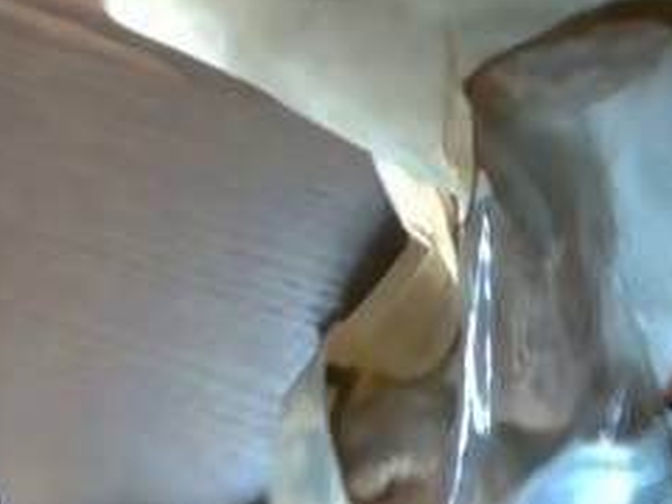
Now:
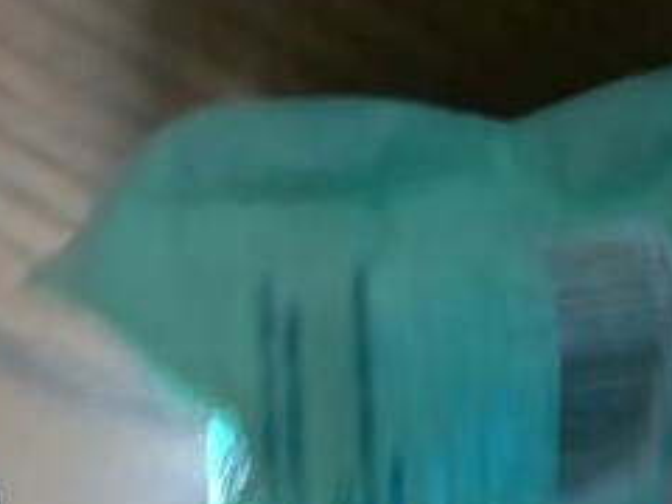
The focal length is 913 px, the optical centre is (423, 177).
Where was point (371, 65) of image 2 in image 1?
out of view
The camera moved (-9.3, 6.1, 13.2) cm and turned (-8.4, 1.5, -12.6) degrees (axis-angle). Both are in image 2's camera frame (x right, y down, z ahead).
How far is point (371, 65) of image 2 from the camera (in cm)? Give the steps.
Match in image 1: out of view, so can't triangulate
Depth by eye: about 11.1 cm
